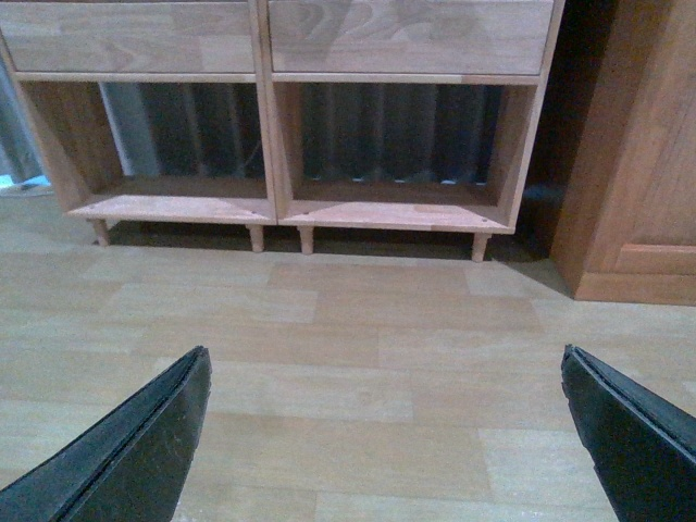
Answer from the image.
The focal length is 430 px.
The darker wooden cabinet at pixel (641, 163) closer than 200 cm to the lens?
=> yes
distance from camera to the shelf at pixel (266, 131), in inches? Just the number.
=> 38.8
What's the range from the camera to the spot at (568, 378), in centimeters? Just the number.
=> 9.8
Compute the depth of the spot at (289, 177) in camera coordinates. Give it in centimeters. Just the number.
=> 115.7
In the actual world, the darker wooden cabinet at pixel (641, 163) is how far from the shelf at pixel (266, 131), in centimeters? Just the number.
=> 78.0
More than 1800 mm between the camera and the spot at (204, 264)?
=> no
